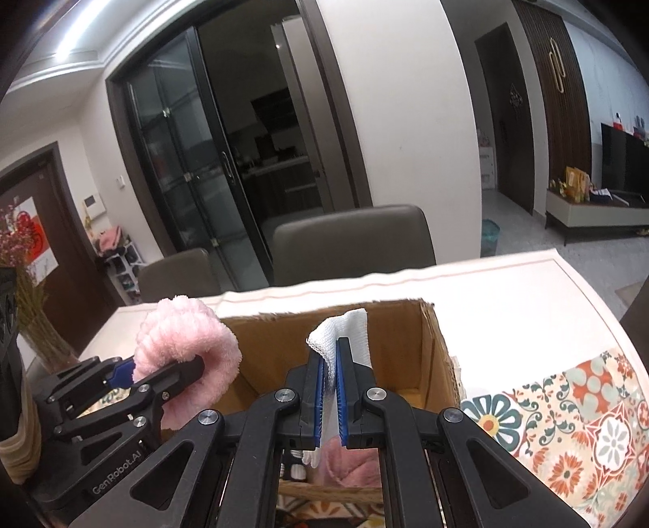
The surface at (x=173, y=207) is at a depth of 1.5 metres.
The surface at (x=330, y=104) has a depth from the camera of 1.0 metres.
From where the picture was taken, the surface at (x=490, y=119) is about 2.2 metres away.
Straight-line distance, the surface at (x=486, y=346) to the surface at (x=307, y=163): 3.2 metres.
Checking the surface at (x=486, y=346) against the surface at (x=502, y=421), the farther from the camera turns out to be the surface at (x=486, y=346).
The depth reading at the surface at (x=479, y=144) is 2.6 metres.
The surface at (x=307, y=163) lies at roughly 3.0 metres from the camera.
